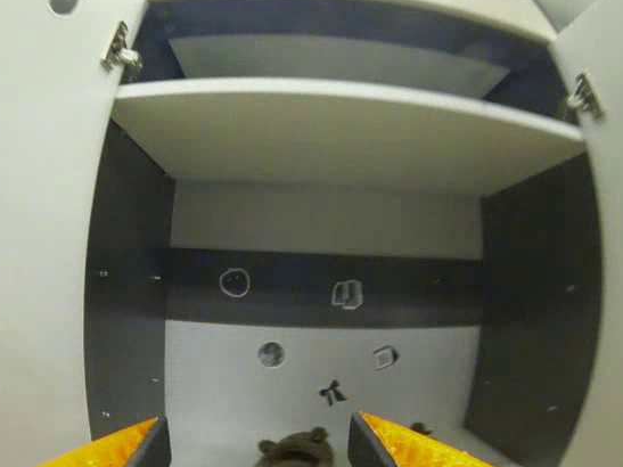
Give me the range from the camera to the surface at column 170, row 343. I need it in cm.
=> 47.5 centimeters
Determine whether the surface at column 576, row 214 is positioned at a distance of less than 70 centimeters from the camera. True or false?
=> True
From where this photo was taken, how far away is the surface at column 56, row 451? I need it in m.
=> 0.182 meters
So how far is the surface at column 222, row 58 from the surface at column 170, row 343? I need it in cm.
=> 47.6 centimeters
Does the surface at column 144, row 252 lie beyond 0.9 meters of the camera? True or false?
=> False
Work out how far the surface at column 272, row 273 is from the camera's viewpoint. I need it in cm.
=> 52.0 centimeters
